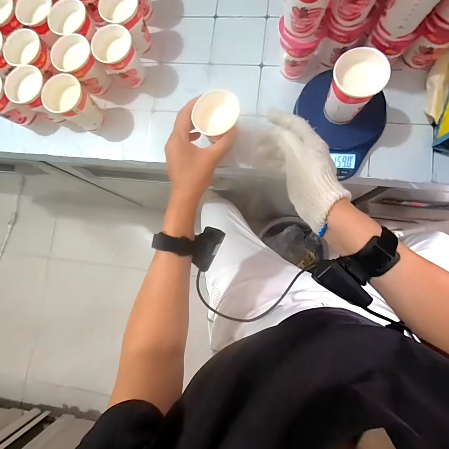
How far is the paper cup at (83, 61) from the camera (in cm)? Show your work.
Edge pixels: (53, 44), (110, 84)
Real span ≈ 12.5 cm
Apparent span = √((110 − 53)² + (84 − 44)²) = 70 px
Focal length ≈ 260 px
Depth = focal length × real span ÷ apparent span = 260 × 12.5 ÷ 70 = 46.4 cm
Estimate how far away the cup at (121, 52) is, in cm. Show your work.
Edge pixels: (106, 24), (133, 88)
Real span ≈ 12.1 cm
Apparent span = √((133 − 106)² + (88 − 24)²) = 69 px
Depth = focal length × real span ÷ apparent span = 260 × 12.1 ÷ 69 = 45.6 cm
